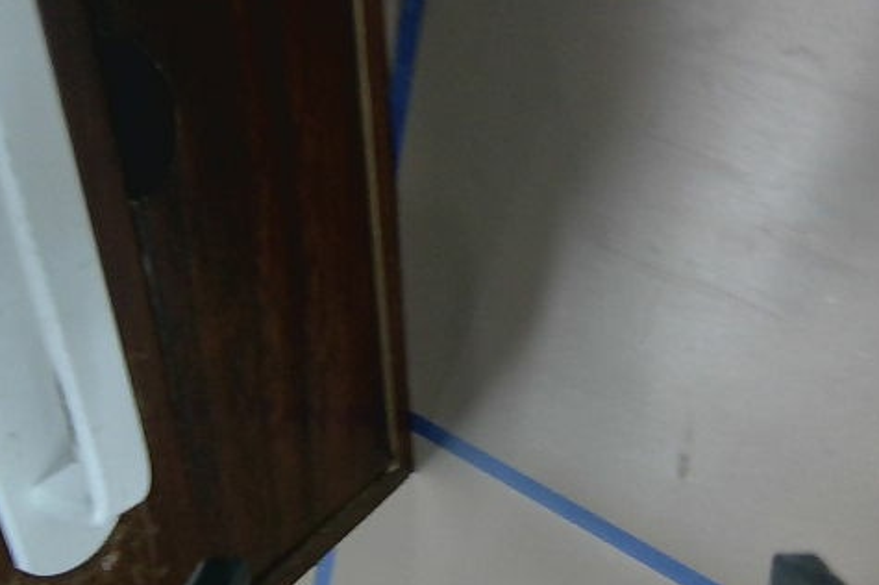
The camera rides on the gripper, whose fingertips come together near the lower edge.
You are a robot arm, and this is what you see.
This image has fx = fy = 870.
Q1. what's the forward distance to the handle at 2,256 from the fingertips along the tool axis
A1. 2.8 cm

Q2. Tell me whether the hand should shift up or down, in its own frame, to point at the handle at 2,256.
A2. up

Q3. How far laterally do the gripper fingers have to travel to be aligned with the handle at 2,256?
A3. 10.3 cm left

